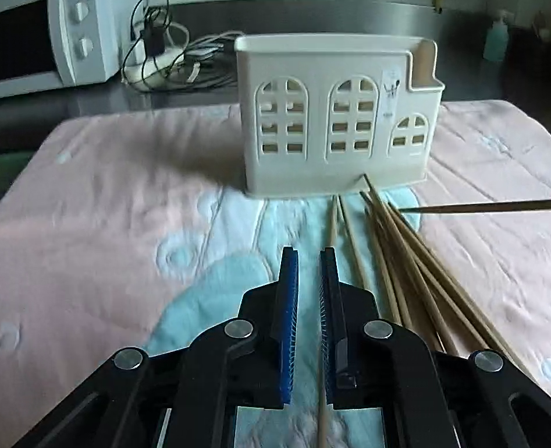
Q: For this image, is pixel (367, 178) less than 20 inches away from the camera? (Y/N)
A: Y
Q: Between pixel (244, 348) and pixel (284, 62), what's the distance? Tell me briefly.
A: From pixel (244, 348) to pixel (284, 62) it is 9.6 inches.
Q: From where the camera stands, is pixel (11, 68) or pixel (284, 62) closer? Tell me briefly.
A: In the comparison between pixel (11, 68) and pixel (284, 62), the closer to the camera is pixel (284, 62).
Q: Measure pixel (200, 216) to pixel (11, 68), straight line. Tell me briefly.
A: Between pixel (200, 216) and pixel (11, 68), the distance is 26.9 inches.
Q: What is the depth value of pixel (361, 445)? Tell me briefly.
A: The estimated depth of pixel (361, 445) from the camera is 6.9 inches.
